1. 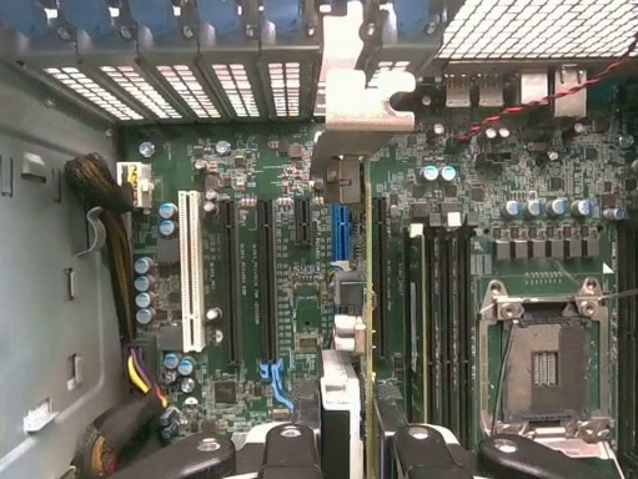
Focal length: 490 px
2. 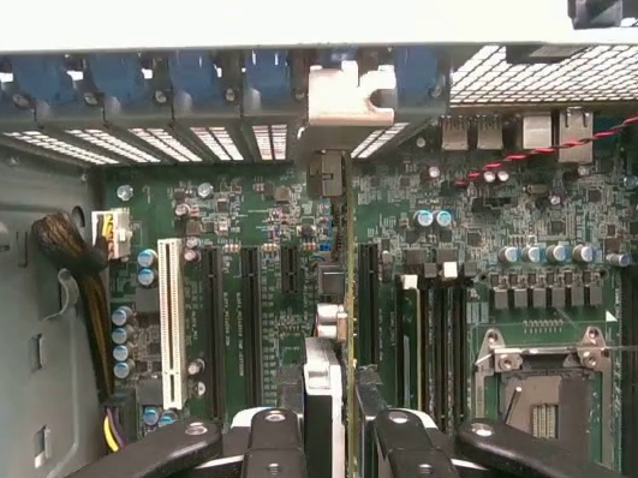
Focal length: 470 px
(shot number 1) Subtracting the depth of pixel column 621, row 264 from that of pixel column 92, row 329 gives -4.4cm.
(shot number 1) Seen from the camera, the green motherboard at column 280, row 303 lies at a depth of 27.4cm.
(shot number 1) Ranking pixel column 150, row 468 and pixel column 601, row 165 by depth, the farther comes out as pixel column 601, row 165.
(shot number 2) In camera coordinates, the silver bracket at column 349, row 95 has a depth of 12.8cm.
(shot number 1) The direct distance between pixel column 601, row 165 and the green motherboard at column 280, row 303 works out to 19.9cm.
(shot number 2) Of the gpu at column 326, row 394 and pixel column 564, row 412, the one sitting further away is pixel column 564, row 412.
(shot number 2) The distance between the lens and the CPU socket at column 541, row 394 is 25.8cm.
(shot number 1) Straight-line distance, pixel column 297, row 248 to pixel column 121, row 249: 9.3cm.
